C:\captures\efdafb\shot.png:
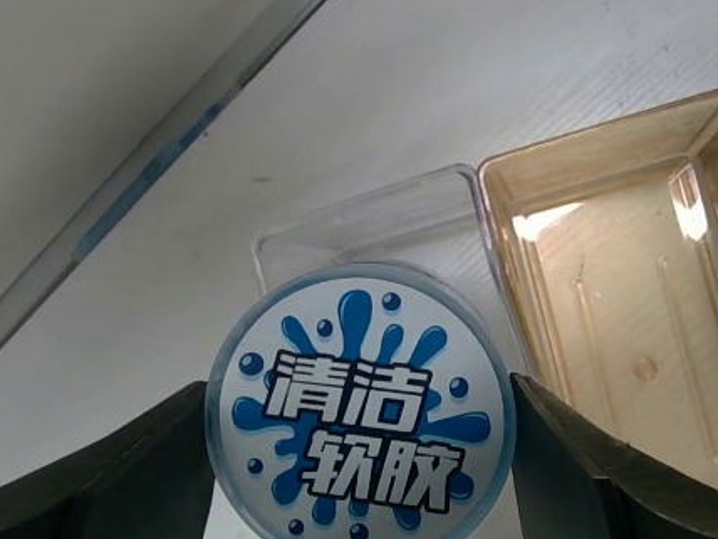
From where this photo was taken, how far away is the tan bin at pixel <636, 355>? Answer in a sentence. The camera depth at the tan bin at pixel <636, 355> is 25.0 cm.
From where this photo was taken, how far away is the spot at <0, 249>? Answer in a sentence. In this image, the depth of the spot at <0, 249> is roughly 30.9 cm.
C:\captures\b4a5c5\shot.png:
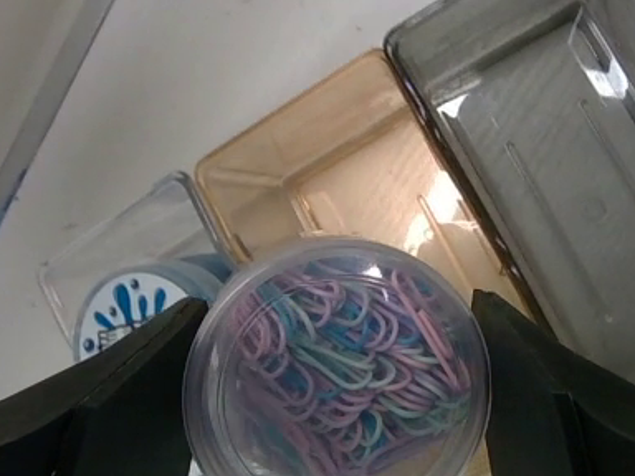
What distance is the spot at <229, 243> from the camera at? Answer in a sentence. The spot at <229, 243> appears at a camera distance of 22.4 cm.
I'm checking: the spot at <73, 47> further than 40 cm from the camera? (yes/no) no
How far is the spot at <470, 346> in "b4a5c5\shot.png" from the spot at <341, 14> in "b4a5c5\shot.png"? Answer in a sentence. The direct distance between the spot at <470, 346> in "b4a5c5\shot.png" and the spot at <341, 14> in "b4a5c5\shot.png" works out to 19.2 cm.
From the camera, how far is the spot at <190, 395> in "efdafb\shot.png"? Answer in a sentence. The range from the camera to the spot at <190, 395> in "efdafb\shot.png" is 13.3 cm.
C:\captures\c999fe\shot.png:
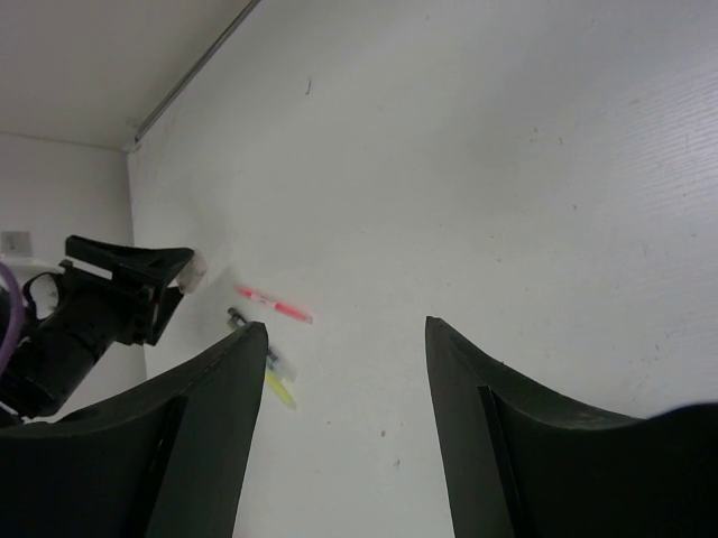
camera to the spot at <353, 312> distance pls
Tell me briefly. The camera depth at the spot at <353, 312> is 40.8 cm.
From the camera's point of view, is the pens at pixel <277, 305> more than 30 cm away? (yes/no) yes
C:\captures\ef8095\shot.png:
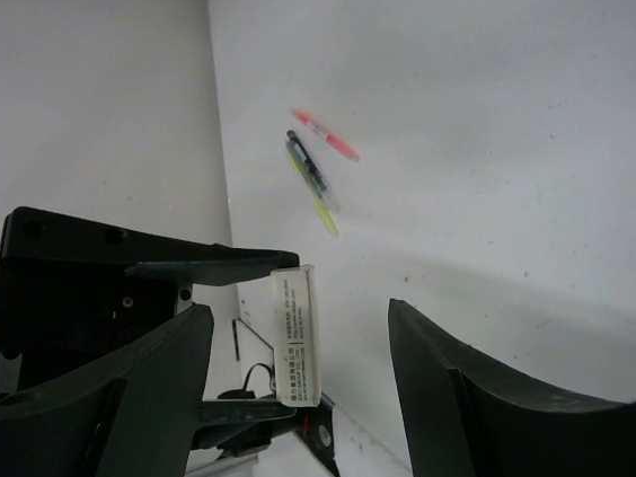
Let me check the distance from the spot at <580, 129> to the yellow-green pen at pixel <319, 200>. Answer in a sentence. The straight-line distance between the spot at <580, 129> and the yellow-green pen at pixel <319, 200> is 31.3 cm.
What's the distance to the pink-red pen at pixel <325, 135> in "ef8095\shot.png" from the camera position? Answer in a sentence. Seen from the camera, the pink-red pen at pixel <325, 135> in "ef8095\shot.png" lies at a depth of 50.0 cm.
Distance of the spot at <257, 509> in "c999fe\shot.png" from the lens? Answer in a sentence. The spot at <257, 509> in "c999fe\shot.png" appears at a camera distance of 51.9 cm.
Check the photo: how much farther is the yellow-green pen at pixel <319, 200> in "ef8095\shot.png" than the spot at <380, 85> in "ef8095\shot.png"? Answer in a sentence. The depth gap between the spot at <380, 85> in "ef8095\shot.png" and the farther yellow-green pen at pixel <319, 200> in "ef8095\shot.png" is 12.5 cm.
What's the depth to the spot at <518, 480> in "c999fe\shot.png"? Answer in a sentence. The range from the camera to the spot at <518, 480> in "c999fe\shot.png" is 6.2 cm.
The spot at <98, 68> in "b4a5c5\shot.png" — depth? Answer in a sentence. The distance between the lens and the spot at <98, 68> in "b4a5c5\shot.png" is 32.4 cm.
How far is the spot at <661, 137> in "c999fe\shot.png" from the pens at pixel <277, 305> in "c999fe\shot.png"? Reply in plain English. Straight-line distance, the spot at <661, 137> in "c999fe\shot.png" to the pens at pixel <277, 305> in "c999fe\shot.png": 37.4 cm.
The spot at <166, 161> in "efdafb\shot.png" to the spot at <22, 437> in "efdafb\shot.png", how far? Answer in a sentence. The distance separating the spot at <166, 161> in "efdafb\shot.png" and the spot at <22, 437> in "efdafb\shot.png" is roughly 15.5 cm.
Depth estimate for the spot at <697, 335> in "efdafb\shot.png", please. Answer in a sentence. The camera is separated from the spot at <697, 335> in "efdafb\shot.png" by 24.4 cm.
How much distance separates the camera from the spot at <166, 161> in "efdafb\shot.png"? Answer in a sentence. The spot at <166, 161> in "efdafb\shot.png" is at a depth of 31.4 cm.
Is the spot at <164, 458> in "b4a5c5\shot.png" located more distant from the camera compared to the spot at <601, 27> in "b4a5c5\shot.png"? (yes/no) no
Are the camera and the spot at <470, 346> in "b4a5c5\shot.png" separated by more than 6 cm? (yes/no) yes
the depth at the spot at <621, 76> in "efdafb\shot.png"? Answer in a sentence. Relative to the camera, the spot at <621, 76> in "efdafb\shot.png" sits at a depth of 25.7 cm.
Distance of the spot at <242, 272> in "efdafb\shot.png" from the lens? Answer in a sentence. The distance between the camera and the spot at <242, 272> in "efdafb\shot.png" comes out to 30.1 cm.
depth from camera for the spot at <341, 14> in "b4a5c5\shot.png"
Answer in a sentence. Measured from the camera, the spot at <341, 14> in "b4a5c5\shot.png" is 27.8 cm away.
